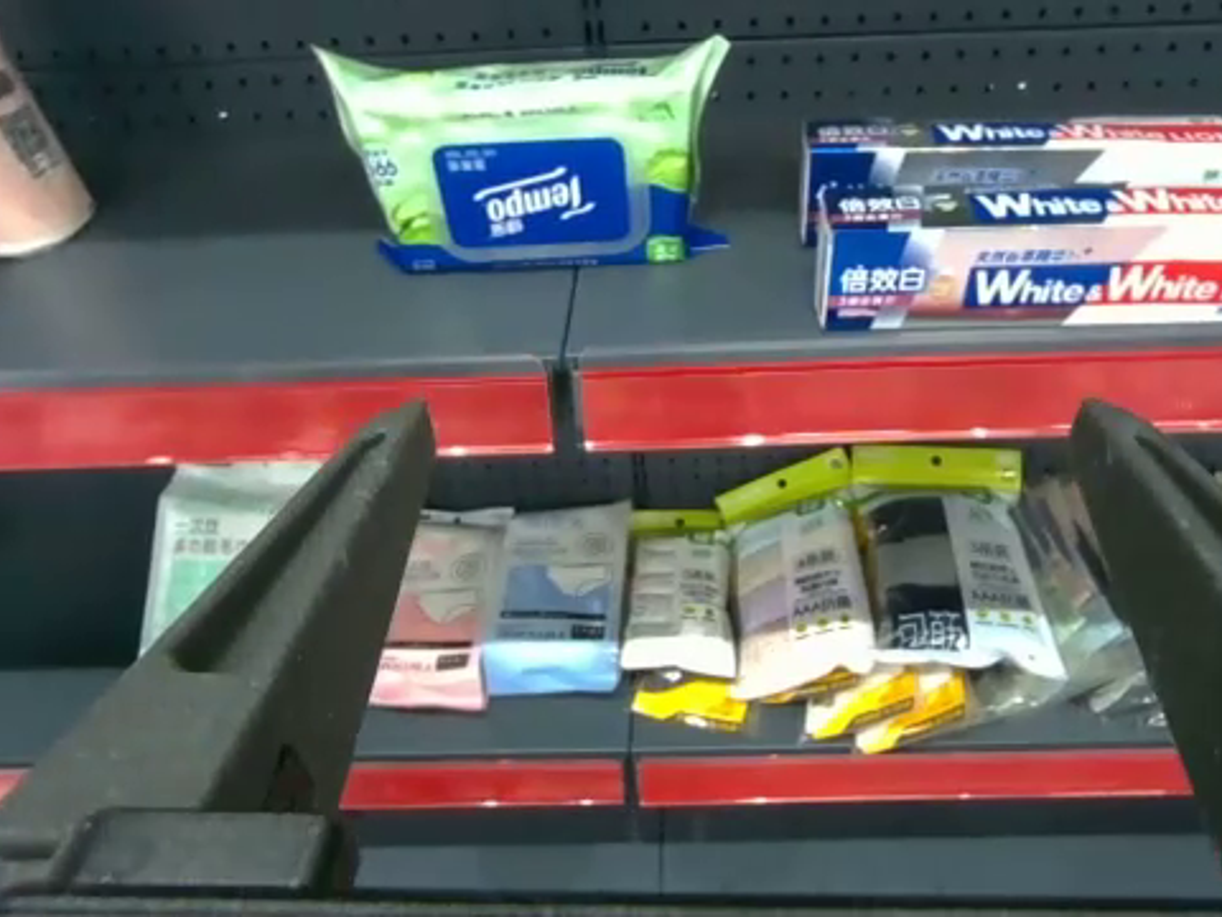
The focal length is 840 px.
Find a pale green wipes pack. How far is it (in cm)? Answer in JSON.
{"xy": [528, 149], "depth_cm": 40.2}
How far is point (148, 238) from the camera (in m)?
0.499
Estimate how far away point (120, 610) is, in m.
0.815
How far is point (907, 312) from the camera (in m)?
0.385
